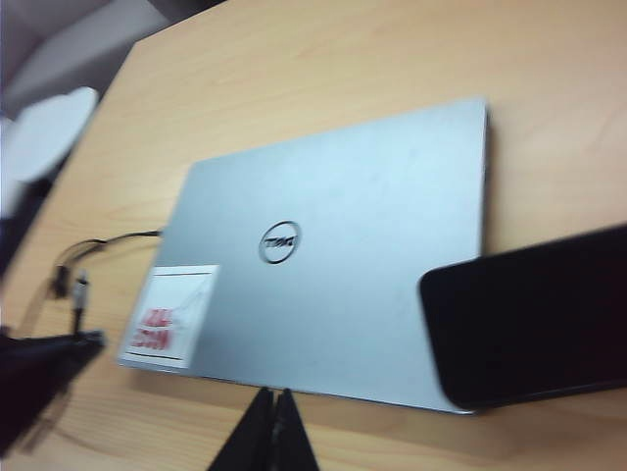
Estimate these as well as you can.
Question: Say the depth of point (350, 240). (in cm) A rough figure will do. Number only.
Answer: 33

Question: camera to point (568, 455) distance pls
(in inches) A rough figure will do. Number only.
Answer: 8

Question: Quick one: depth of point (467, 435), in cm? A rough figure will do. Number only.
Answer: 24

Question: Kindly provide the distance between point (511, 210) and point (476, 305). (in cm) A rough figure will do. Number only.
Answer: 9

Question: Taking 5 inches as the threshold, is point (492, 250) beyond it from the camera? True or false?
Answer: true

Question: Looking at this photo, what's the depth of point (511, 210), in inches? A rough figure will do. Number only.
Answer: 12

